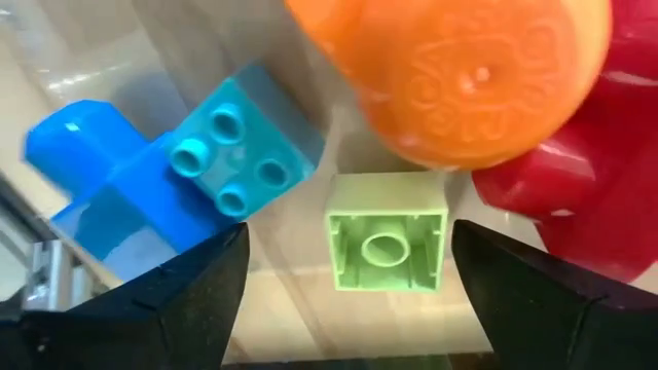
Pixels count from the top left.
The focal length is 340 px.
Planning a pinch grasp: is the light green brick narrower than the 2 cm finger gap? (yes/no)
no
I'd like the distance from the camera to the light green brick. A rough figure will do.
approximately 10 cm
